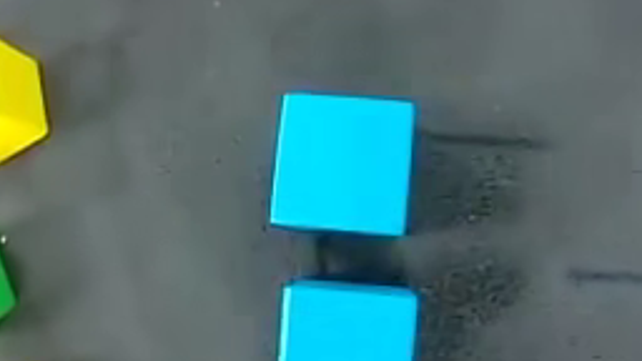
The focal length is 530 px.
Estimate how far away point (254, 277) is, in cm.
14.4
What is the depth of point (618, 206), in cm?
13.7
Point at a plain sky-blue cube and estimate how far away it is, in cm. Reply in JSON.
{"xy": [344, 156], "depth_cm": 11.3}
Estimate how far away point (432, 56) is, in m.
0.142
